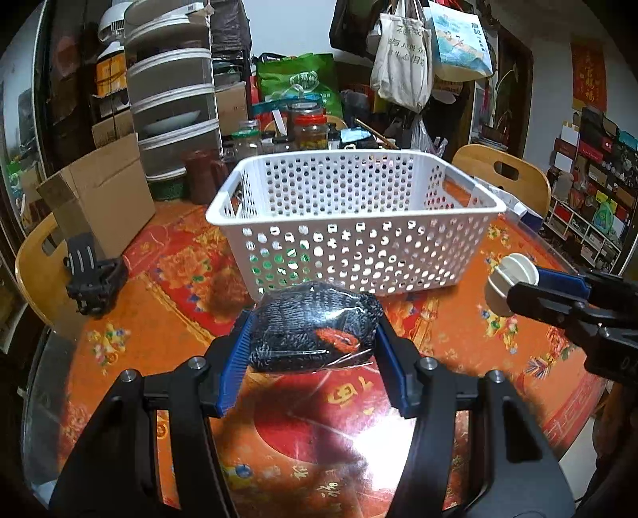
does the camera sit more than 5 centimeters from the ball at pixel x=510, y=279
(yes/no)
Yes.
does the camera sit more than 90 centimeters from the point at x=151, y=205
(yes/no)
No.
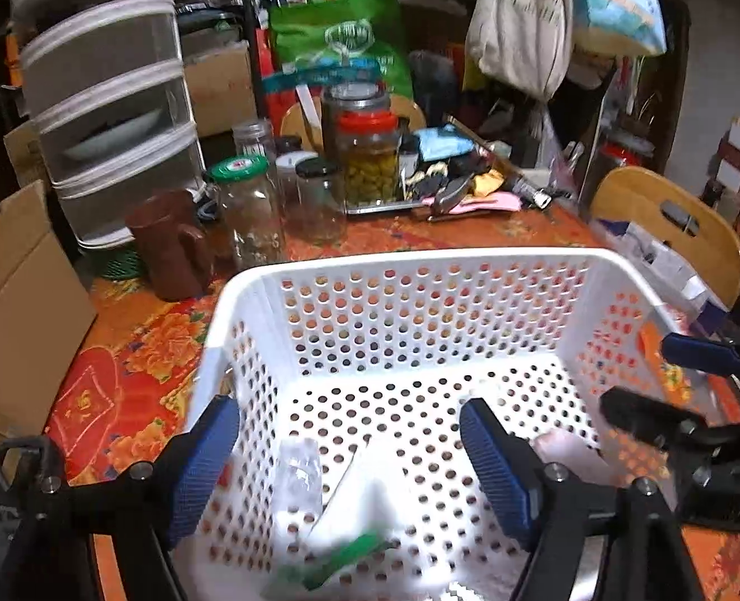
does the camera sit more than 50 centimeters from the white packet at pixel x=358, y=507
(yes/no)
No.
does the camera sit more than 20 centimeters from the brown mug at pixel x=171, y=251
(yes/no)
Yes.
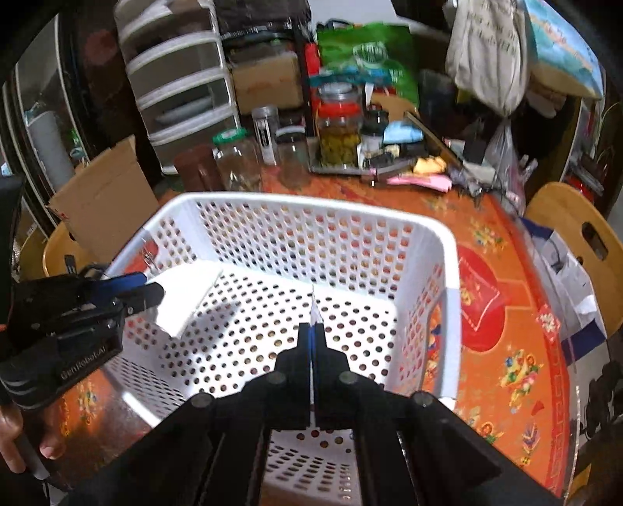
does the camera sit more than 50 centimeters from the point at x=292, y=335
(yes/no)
No.
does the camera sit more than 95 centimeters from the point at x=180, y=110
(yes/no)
No.
